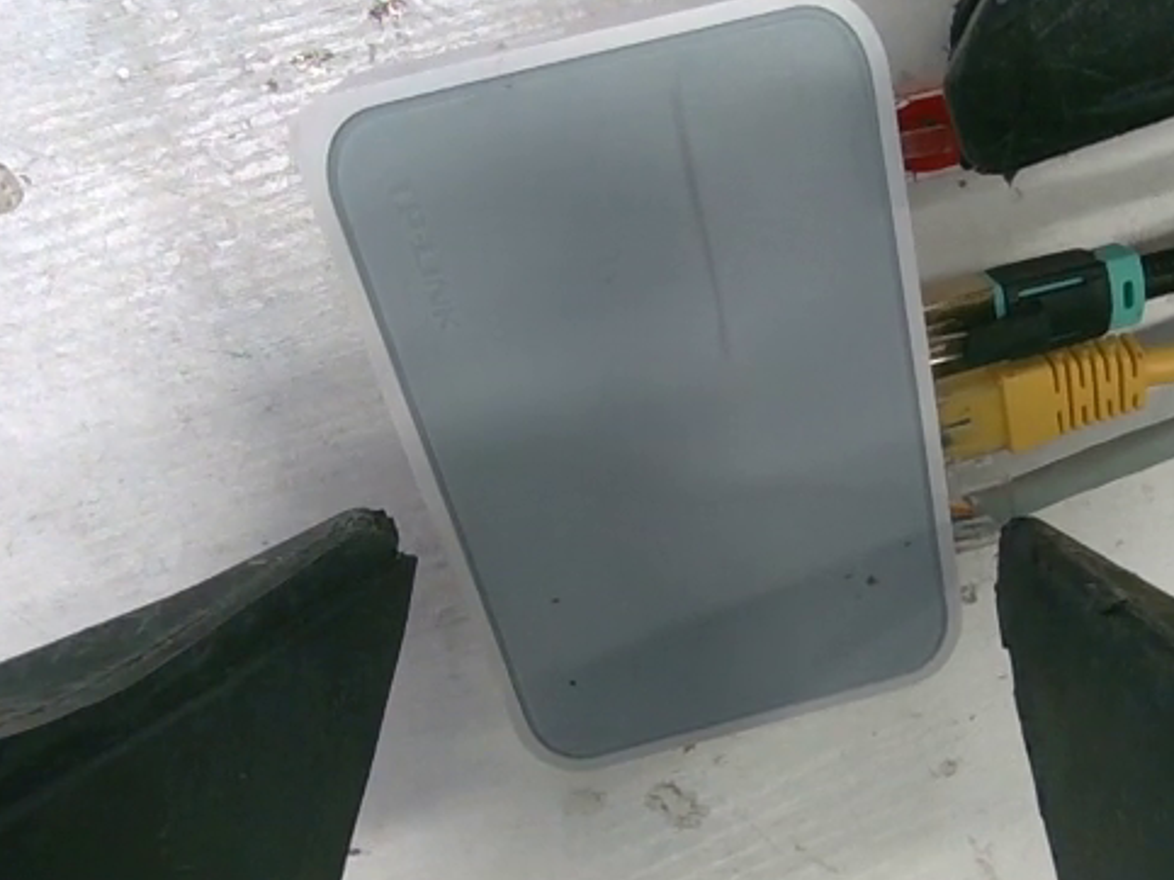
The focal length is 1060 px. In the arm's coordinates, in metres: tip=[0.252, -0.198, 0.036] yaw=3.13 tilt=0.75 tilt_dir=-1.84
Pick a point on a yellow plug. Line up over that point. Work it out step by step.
Yellow plug: at (1019, 402)
Going straight down, the gripper lands at: (694, 533)
Gap right in the image ≈ 0.047 m
Gap up in the image ≈ 0.019 m
Image right, in the arm's axes = (cos(yaw), sin(yaw)) = (cos(3.13), sin(3.13)) = (-1.000, 0.012)
Image up, in the arm's axes = (-sin(yaw), cos(yaw)) = (-0.012, -1.000)
Move = gap right * image right + gap up * image up = 0.047 * (-1.000, 0.012) + 0.019 * (-0.012, -1.000) = (-0.047, -0.018) m
New position = tip + move = (0.252, -0.198) + (-0.047, -0.018) = (0.205, -0.216) m
Distance to move = sqrt((-0.047)^2 + (-0.018)^2) = 0.050 m
Already lined up (within 0.02 m)? 0.050 >= 0.02, so no
